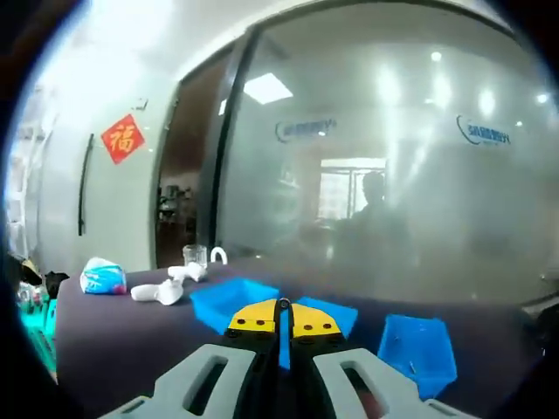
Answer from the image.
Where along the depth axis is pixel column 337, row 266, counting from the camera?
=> Depth: 53.1 cm.
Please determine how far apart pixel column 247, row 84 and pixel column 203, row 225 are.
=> Around 72.1 cm.
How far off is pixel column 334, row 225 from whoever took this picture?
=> Approximately 53.7 cm.
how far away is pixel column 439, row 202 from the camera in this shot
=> I'd say 38.1 cm.
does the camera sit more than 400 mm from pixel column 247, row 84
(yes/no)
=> Yes.
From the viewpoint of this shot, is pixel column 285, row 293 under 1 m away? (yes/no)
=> Yes.
